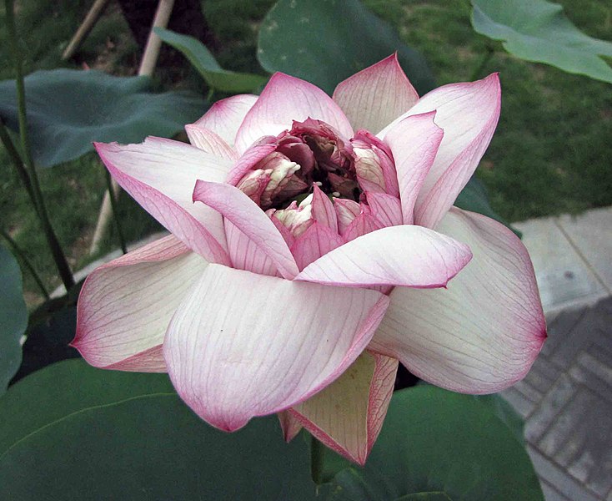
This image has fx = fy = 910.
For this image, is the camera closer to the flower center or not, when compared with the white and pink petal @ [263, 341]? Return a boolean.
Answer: False
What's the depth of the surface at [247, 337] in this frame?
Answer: 36.6 centimetres.
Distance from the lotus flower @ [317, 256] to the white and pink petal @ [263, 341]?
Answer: Just about 4.5 centimetres.
